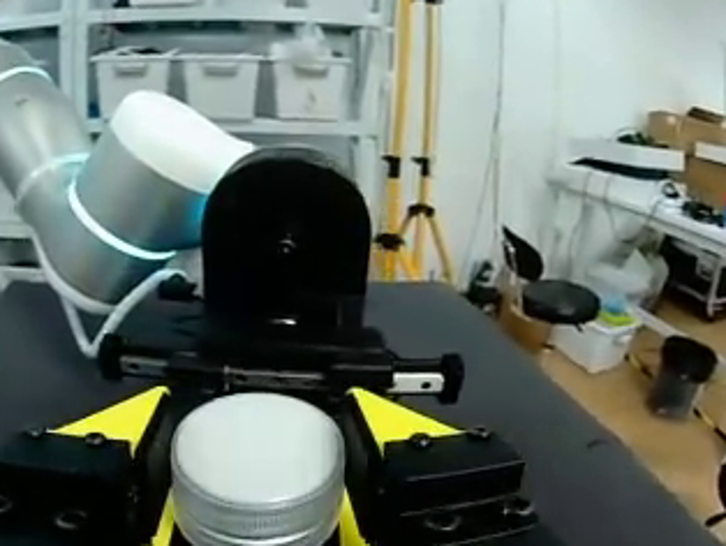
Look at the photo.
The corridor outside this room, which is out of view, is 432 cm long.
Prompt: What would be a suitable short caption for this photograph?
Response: Robotic gripper in a workshop

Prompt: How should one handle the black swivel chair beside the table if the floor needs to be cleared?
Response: Hold it firmly by the seat or backrest and move it slowly, avoiding the items around it.

Prompt: From the camera's point of view, which is nearer: pixel <327, 8> or the point near <260, 477>?
Response: the point near <260, 477>

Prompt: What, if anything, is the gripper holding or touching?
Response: A round, silvery-white lidded object

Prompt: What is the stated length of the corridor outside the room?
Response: 432 cm

